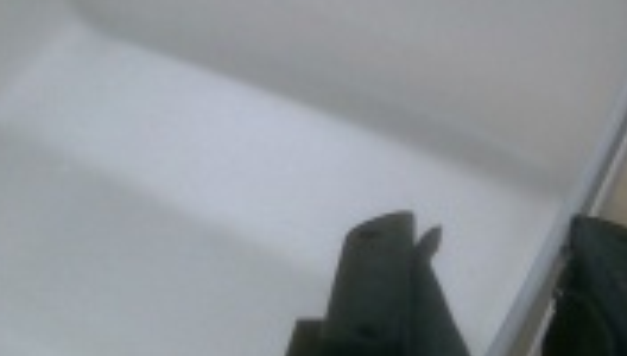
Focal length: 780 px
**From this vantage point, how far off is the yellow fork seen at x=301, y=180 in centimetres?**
This photo doesn't show any yellow fork.

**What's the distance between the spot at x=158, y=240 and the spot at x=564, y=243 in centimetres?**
The direct distance between the spot at x=158, y=240 and the spot at x=564, y=243 works out to 20.6 centimeters.

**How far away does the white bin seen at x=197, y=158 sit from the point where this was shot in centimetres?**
The depth of the white bin seen at x=197, y=158 is 29.9 centimeters.

